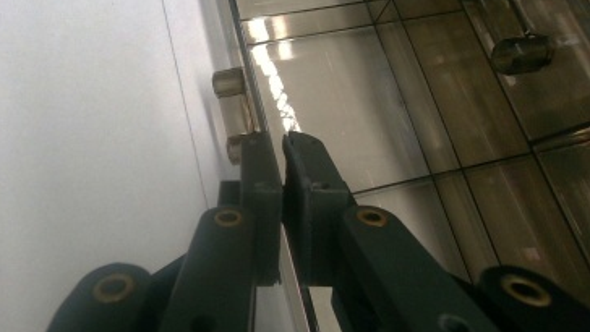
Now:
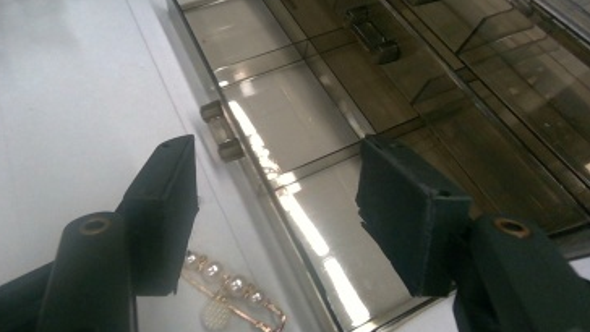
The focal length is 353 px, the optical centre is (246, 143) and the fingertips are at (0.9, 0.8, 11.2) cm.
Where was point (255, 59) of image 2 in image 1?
[304, 13]
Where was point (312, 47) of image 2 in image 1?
[392, 10]
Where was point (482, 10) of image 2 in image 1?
out of view
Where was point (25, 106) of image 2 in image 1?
out of view
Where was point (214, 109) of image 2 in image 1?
[235, 81]
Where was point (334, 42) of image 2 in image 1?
[427, 8]
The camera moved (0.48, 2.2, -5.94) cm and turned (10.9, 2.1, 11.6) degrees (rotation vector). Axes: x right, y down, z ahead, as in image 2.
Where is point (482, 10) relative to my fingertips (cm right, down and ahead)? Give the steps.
Match in image 1: out of view, so can't triangulate
Estimated depth ≈ 12.2 cm
Right of the camera = (x − centre x) × depth / focal length = (482 − 246) × 12.2 / 353 = 8.2 cm
Down from the camera = (y − centre y) × depth / focal length = (10 − 143) × 12.2 / 353 = -4.6 cm
From the fingertips = (right, down, depth) − fingertips = (8.2, -4.6, 12.2) − (0.9, 0.8, 11.2) = (7.3, -5.4, 1.0) cm
Would closing now pinch that exact spot? no
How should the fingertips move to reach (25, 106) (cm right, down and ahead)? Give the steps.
Match in image 1: out of view, so can't triangulate
Estimated depth ≈ 20.2 cm
Right of the camera ≈ -12.8 cm
Down from the camera ≈ -2.1 cm
From the fingertips = (right, down, depth) − fingertips = (-12.8, -2.1, 20.2) − (0.9, 0.8, 11.2) = (-13.7, -2.9, 9.0) cm
Would closing now pinch that exact spot? no
